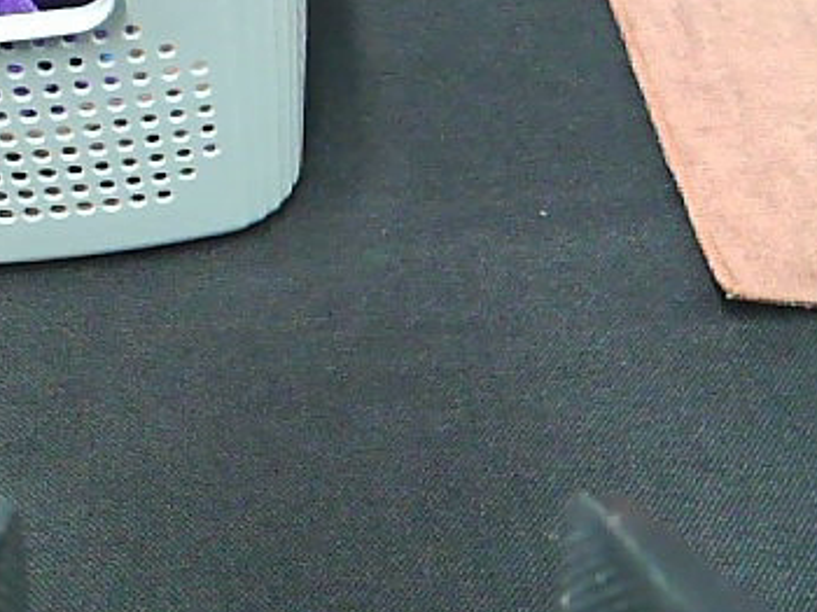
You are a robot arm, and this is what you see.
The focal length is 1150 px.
What is the depth gap between the gripper fingertips and the basket located at 15,120, along the approach direction only (millimetres)? Format: JSON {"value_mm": 291}
Lateral offset, tool tip to the basket located at 15,120 (millimetres)? Format: JSON Positive means right. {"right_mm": -90}
